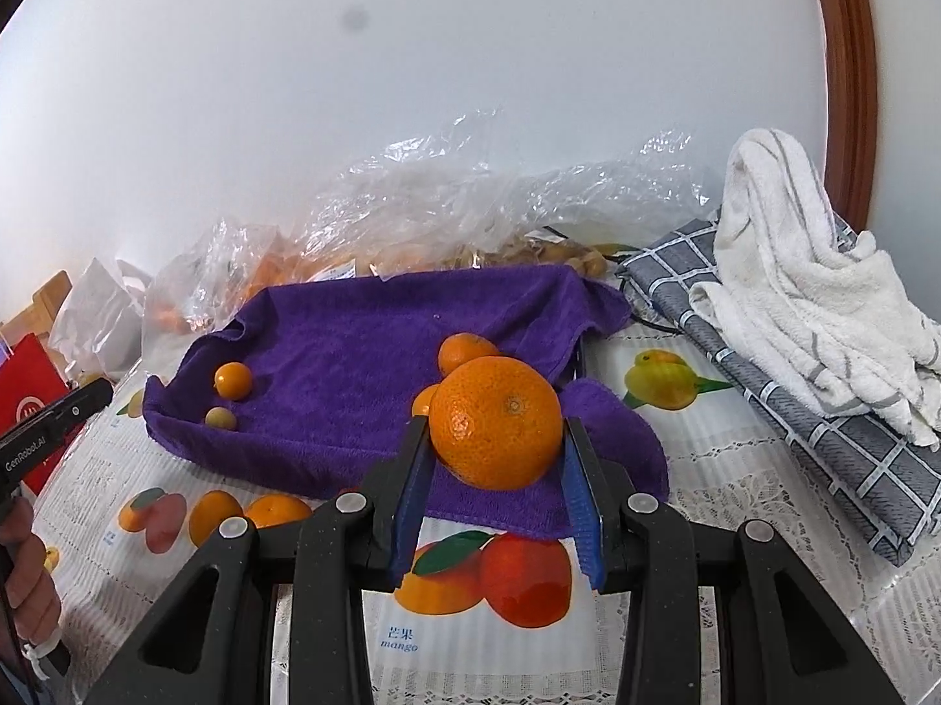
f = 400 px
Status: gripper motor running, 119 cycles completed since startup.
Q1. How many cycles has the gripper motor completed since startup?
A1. 119 cycles

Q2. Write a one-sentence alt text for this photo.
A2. A two-jawed gripper holds an orange above a table with a fruit-print cover, a purple cloth and clear plastic bags.

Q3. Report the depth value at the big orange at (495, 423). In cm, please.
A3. About 10.0 cm

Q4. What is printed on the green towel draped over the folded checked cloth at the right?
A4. The towel on the folded checked cloth is white, not green, and it has only some grey stripes.

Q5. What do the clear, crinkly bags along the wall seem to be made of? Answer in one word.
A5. Plastic

